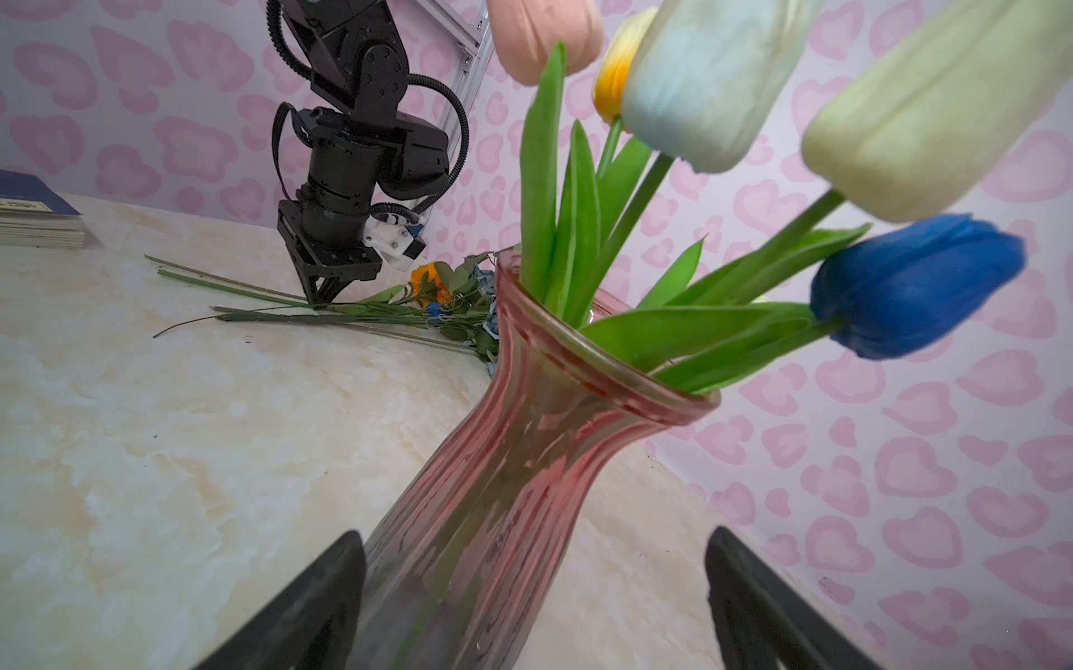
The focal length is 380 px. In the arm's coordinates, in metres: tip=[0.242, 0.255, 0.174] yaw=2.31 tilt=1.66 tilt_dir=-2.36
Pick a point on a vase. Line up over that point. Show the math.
Vase: at (467, 545)
Going straight down, the gripper lands: below the image
Offset right in the image ≈ -0.001 m
Offset up in the image ≈ 0.042 m
Image right, in the arm's axes = (cos(yaw), sin(yaw)) = (cos(2.31), sin(2.31)) = (-0.674, 0.739)
Image up, in the arm's axes = (-sin(yaw), cos(yaw)) = (-0.739, -0.674)
Move = offset right × image right + offset up × image up = -0.001 × (-0.674, 0.739) + 0.042 × (-0.739, -0.674) = (-0.030, -0.029) m
New position = tip + move = (0.242, 0.255) + (-0.030, -0.029) = (0.212, 0.226) m
Distance to move = √((-0.030)² + (-0.029)²) = 0.042 m
Lined up already (within 0.02 m)? 0.042 ≥ 0.02, so no
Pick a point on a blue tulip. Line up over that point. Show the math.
Blue tulip: at (907, 282)
Going straight down, the gripper lands: below the image
Offset right in the image ≈ 0.061 m
Offset up in the image ≈ 0.023 m
Image right, in the arm's axes = (cos(yaw), sin(yaw)) = (cos(2.31), sin(2.31)) = (-0.674, 0.739)
Image up, in the arm's axes = (-sin(yaw), cos(yaw)) = (-0.739, -0.674)
Move = offset right × image right + offset up × image up = 0.061 × (-0.674, 0.739) + 0.023 × (-0.739, -0.674) = (-0.058, 0.030) m
New position = tip + move = (0.242, 0.255) + (-0.058, 0.030) = (0.184, 0.285) m
Distance to move = √((-0.058)² + 0.030²) = 0.065 m
Lined up already (within 0.02 m)? 0.065 ≥ 0.02, so no
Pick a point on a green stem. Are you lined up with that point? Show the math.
Green stem: at (657, 177)
Going straight down, the gripper lands: below the image
Offset right in the image ≈ -0.003 m
Offset up in the image ≈ 0.046 m
Image right, in the arm's axes = (cos(yaw), sin(yaw)) = (cos(2.31), sin(2.31)) = (-0.674, 0.739)
Image up, in the arm's axes = (-sin(yaw), cos(yaw)) = (-0.739, -0.674)
Move = offset right × image right + offset up × image up = -0.003 × (-0.674, 0.739) + 0.046 × (-0.739, -0.674) = (-0.032, -0.033) m
New position = tip + move = (0.242, 0.255) + (-0.032, -0.033) = (0.210, 0.222) m
Distance to move = √((-0.032)² + (-0.033)²) = 0.046 m
Lined up (within 0.02 m)? 0.046 ≥ 0.02, so no
